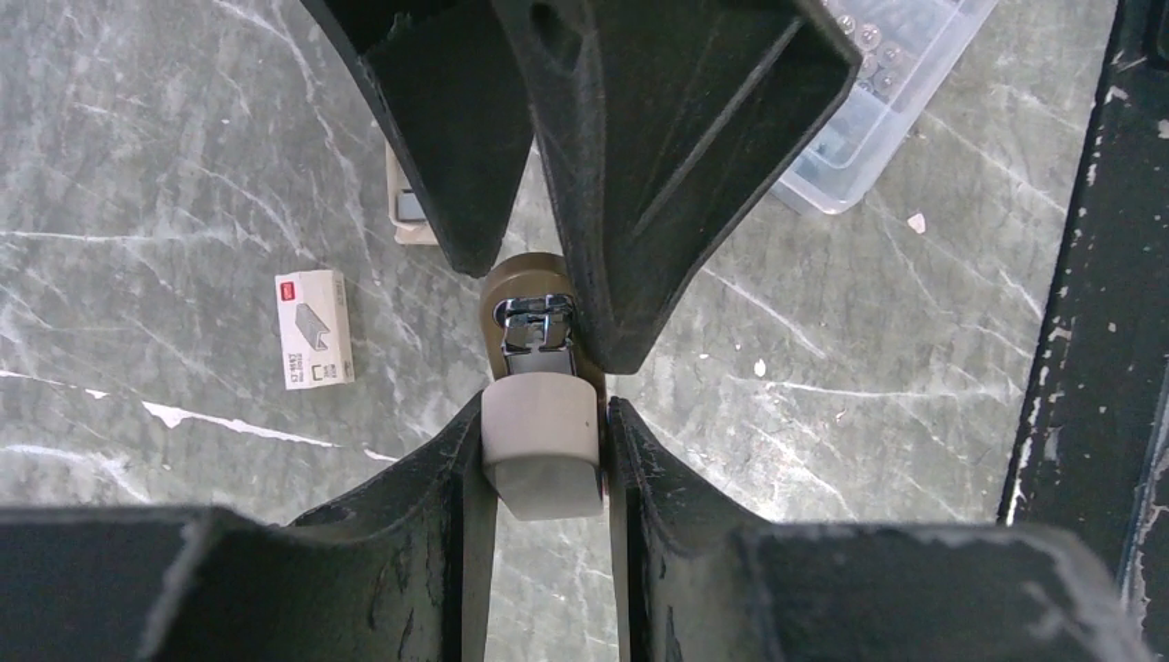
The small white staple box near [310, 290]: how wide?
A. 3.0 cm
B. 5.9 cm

A

